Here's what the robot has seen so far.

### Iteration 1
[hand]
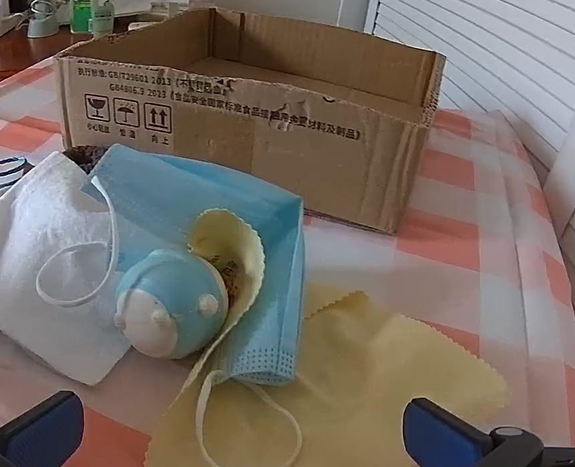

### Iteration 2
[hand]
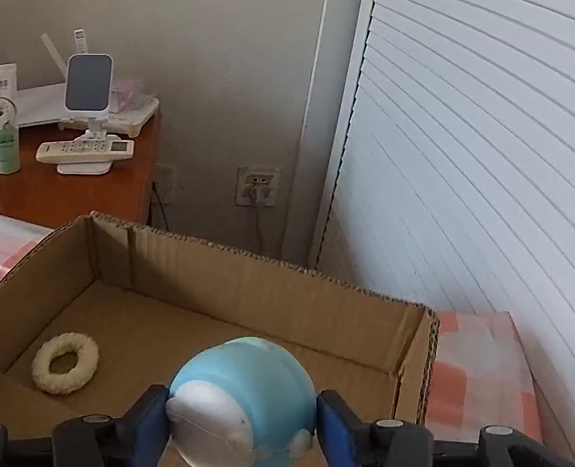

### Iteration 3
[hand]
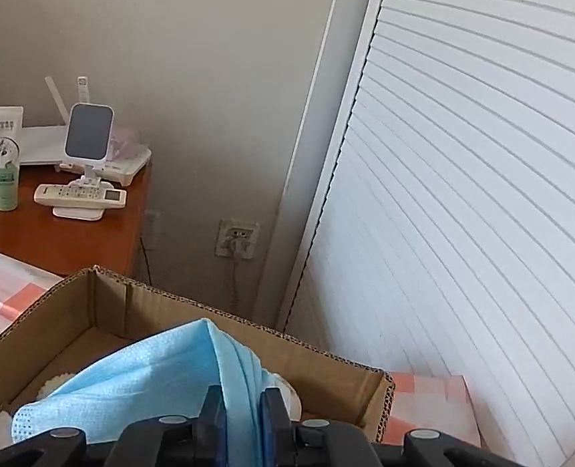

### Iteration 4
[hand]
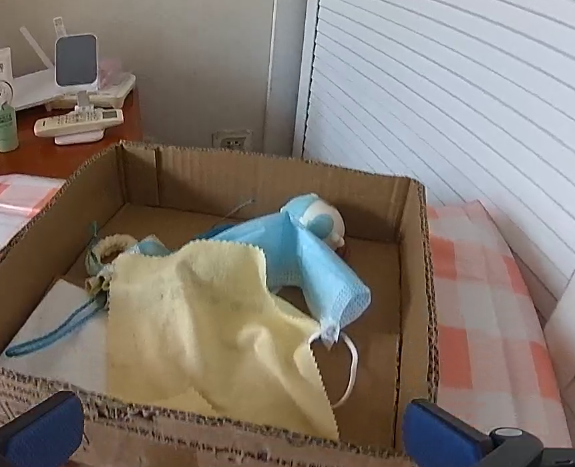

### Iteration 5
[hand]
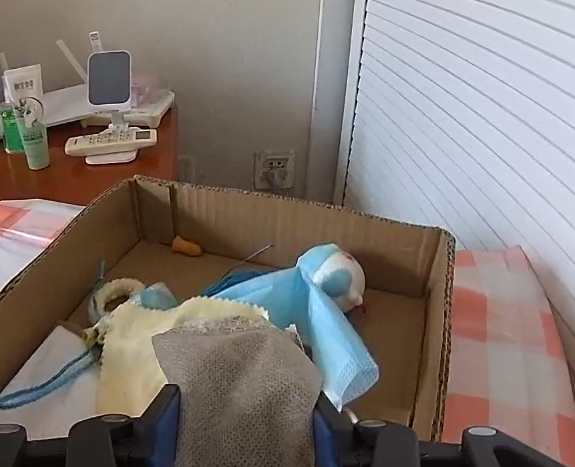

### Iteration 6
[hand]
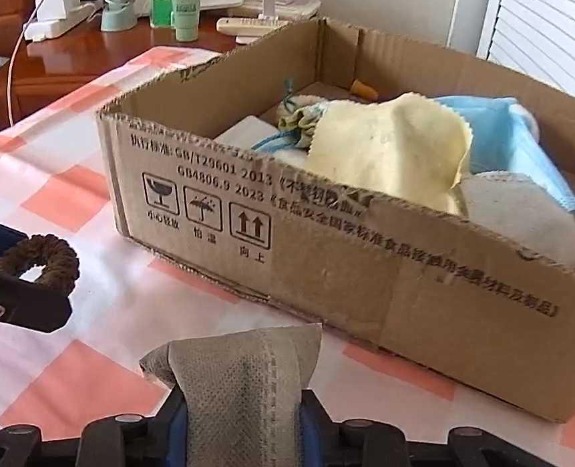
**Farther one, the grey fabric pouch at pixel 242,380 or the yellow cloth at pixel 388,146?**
the yellow cloth

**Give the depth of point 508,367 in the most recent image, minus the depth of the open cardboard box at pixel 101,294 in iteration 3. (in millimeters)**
-195 mm

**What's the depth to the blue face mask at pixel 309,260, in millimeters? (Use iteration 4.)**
315 mm

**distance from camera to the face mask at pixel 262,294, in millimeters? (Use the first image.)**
208 mm

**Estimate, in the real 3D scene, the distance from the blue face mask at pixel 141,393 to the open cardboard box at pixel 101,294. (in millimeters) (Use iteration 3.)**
264 mm

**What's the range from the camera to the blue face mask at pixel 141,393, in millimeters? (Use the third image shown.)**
138 mm

